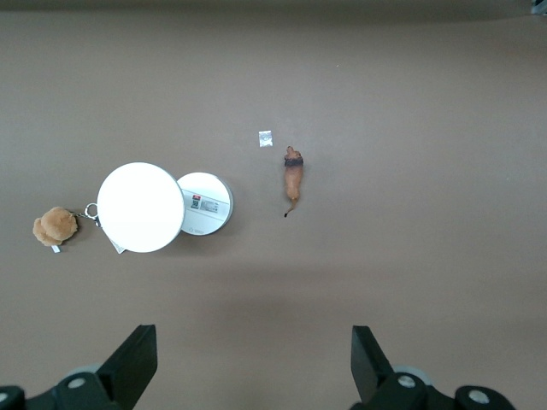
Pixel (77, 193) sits 654mm from the camera.
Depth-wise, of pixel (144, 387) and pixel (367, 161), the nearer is pixel (144, 387).
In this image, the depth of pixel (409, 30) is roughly 617mm.
